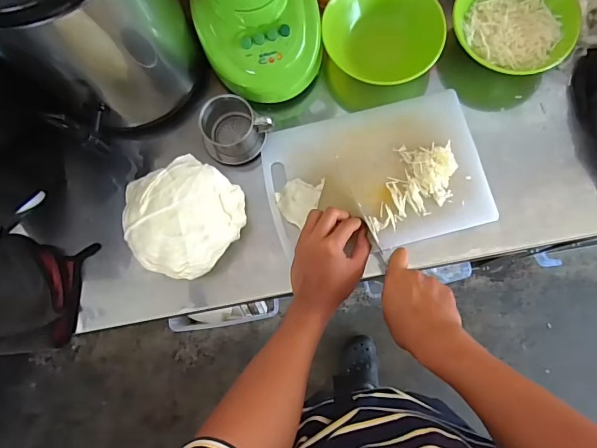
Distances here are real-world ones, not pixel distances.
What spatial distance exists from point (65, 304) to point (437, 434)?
0.500 metres

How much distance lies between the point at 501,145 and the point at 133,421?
4.156ft

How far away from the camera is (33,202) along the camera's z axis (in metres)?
0.564

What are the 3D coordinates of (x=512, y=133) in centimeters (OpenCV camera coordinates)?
(31.3, -13.3, 59.9)

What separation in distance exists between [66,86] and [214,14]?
20.7 cm

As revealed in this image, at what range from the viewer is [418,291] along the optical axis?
0.489 meters

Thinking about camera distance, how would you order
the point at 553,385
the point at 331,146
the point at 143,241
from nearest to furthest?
the point at 143,241 → the point at 331,146 → the point at 553,385

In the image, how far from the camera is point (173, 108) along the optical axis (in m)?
0.665

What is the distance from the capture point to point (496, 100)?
2.228 ft

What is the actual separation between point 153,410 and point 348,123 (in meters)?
1.106

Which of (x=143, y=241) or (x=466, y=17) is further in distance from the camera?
(x=466, y=17)

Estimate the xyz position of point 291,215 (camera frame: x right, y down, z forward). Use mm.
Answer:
(-9, -12, 606)

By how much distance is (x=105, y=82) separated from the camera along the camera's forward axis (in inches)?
23.35

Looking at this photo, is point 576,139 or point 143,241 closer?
point 143,241

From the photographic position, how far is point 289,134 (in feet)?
2.043

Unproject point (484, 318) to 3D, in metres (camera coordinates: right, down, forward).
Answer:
(0.583, 0.296, 1.291)

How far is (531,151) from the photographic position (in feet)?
1.951

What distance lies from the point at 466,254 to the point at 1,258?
64.5 centimetres

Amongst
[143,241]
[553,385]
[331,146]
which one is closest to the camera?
[143,241]

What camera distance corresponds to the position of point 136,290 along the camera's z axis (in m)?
1.284

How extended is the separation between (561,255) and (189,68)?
1219 mm

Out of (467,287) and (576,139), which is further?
(467,287)

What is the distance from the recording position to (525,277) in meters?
1.289
